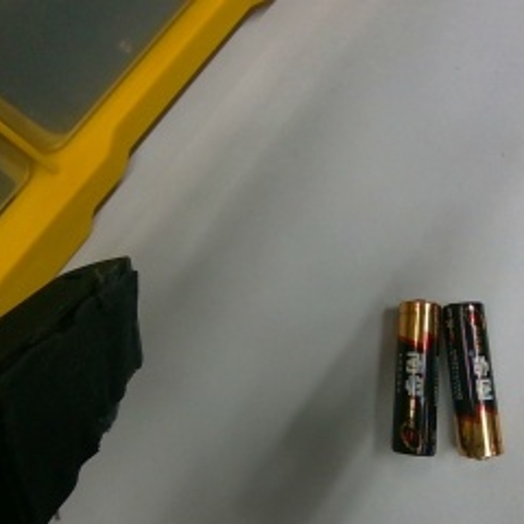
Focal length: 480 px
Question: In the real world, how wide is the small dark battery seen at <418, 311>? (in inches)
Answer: 0.5 inches.

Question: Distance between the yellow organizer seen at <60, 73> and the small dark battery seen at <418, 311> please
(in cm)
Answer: 13.3 centimetres.

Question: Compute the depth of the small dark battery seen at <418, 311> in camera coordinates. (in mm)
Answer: 157 millimetres.

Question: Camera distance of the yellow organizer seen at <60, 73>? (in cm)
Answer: 14.1 centimetres.

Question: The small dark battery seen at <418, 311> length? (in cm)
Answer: 4.9 centimetres.

